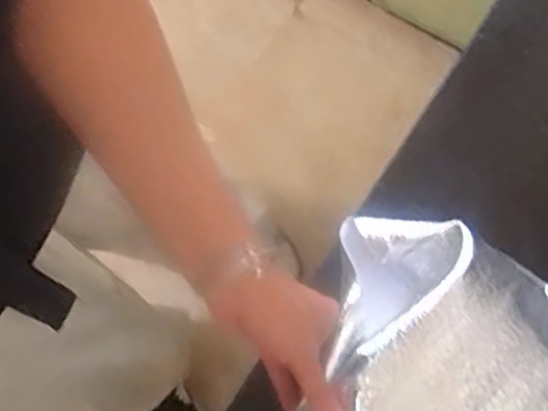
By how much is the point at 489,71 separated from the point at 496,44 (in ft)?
0.081

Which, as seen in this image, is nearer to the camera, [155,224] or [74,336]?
[155,224]

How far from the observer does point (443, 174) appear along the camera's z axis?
1.880 ft

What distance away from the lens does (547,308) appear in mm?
484

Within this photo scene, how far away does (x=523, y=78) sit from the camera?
1.958 feet

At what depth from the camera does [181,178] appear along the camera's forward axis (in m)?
0.437

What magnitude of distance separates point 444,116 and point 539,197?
0.104 meters

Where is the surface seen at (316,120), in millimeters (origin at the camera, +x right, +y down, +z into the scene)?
(91, -171, 1437)

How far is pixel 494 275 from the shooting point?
48.2 cm

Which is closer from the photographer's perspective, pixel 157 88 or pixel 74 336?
pixel 157 88

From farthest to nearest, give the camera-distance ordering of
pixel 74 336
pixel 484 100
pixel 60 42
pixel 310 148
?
pixel 310 148
pixel 74 336
pixel 484 100
pixel 60 42

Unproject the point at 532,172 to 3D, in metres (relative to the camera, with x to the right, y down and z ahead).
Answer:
(0.216, -0.028, 0.573)

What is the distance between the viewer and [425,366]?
0.458 meters

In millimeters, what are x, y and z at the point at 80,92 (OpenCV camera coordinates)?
(-109, -65, 423)

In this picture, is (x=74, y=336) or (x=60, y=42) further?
(x=74, y=336)

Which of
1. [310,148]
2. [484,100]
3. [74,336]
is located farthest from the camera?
[310,148]

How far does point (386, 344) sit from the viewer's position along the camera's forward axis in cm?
46.6

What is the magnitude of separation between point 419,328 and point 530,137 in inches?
8.54

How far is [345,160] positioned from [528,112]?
31.75 inches

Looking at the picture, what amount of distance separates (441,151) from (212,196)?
9.10 inches

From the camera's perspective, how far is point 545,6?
2.031 ft

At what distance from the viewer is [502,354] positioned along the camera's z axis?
45.6cm

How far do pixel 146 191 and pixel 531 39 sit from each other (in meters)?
0.372
